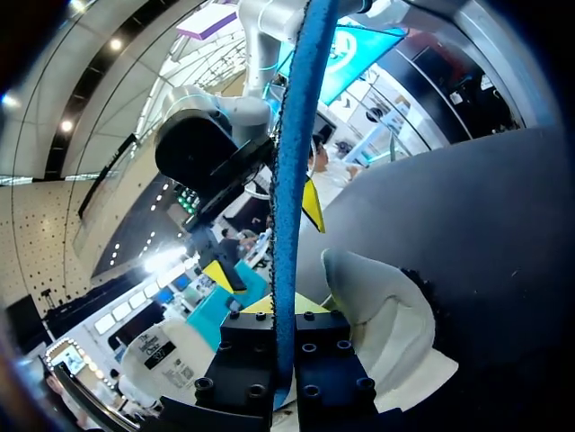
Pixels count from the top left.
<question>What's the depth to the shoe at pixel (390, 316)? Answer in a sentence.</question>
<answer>The range from the camera to the shoe at pixel (390, 316) is 76 millimeters.</answer>
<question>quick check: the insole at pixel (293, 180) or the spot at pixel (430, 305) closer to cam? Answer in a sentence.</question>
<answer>Between the insole at pixel (293, 180) and the spot at pixel (430, 305), the one more in the foreground is the insole at pixel (293, 180).</answer>
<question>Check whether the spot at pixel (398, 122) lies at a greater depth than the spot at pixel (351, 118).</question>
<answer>no</answer>
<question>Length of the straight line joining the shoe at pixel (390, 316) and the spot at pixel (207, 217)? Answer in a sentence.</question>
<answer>Going straight from the shoe at pixel (390, 316) to the spot at pixel (207, 217) covers 186 millimeters.</answer>
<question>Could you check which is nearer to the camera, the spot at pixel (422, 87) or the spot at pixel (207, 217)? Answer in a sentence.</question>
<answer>Between the spot at pixel (422, 87) and the spot at pixel (207, 217), the one more in the foreground is the spot at pixel (207, 217).</answer>
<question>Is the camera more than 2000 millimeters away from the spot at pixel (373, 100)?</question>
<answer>yes</answer>
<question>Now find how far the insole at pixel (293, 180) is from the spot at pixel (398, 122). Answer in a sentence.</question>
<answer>Measured in 3D, the distance from the spot at pixel (398, 122) to the insole at pixel (293, 180) is 2948 millimeters.</answer>
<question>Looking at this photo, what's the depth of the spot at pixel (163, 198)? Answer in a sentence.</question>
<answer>The depth of the spot at pixel (163, 198) is 5284 millimeters.</answer>
